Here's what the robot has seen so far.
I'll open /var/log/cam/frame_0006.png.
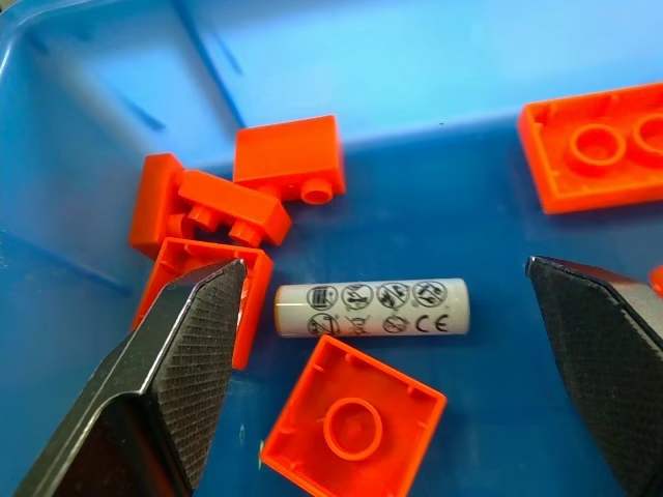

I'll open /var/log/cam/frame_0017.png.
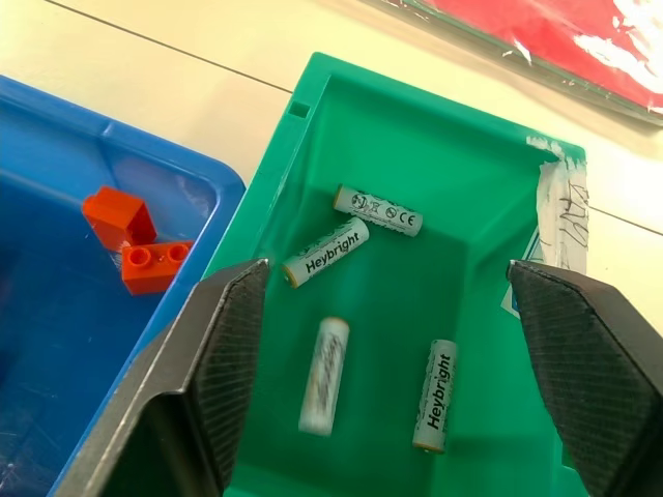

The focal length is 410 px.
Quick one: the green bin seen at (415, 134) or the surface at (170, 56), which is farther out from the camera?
Comparing the green bin seen at (415, 134) and the surface at (170, 56), the more distant object is the surface at (170, 56).
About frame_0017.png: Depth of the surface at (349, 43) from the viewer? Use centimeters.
The estimated depth of the surface at (349, 43) from the camera is 30.1cm.
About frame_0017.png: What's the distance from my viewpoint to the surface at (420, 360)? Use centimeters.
The range from the camera to the surface at (420, 360) is 21.1cm.
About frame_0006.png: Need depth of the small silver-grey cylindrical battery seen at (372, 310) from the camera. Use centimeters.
By my estimate, the small silver-grey cylindrical battery seen at (372, 310) is 11.0cm from the camera.
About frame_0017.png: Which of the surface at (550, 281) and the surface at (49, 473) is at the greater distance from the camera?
In terms of distance to the camera, between the surface at (550, 281) and the surface at (49, 473) the larger belongs to the surface at (49, 473).
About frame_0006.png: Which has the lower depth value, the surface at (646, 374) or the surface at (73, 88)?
In the depth comparison of the surface at (646, 374) and the surface at (73, 88), the closer one is the surface at (646, 374).
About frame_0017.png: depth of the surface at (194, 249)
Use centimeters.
The surface at (194, 249) lies at roughly 14.3cm from the camera.
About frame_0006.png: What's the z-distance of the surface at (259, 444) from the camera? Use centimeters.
Along the camera's viewing axis, the surface at (259, 444) is 11.1cm out.
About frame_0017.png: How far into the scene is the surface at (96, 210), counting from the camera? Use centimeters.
The scene depth at the surface at (96, 210) is 16.9cm.
